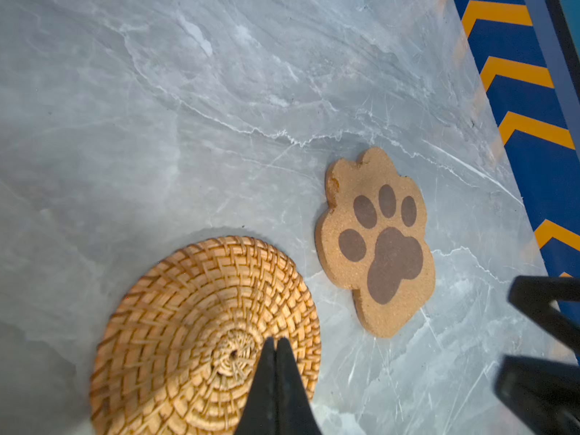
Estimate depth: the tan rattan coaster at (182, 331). 105 millimeters
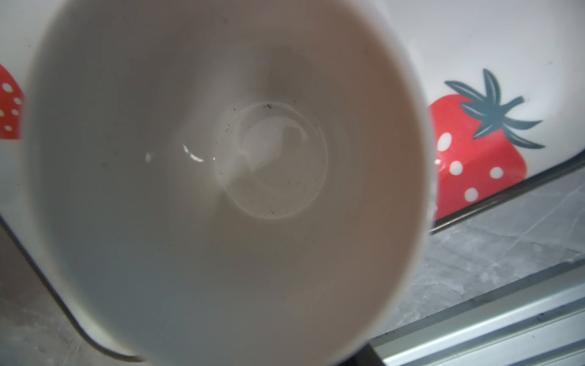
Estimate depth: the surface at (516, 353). 144 millimeters
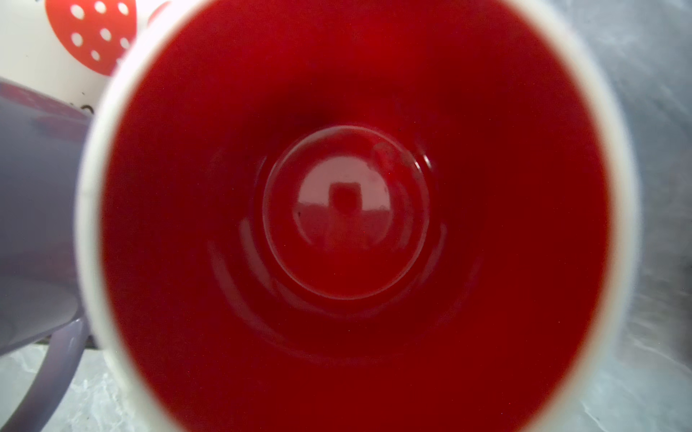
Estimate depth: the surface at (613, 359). 120 millimeters
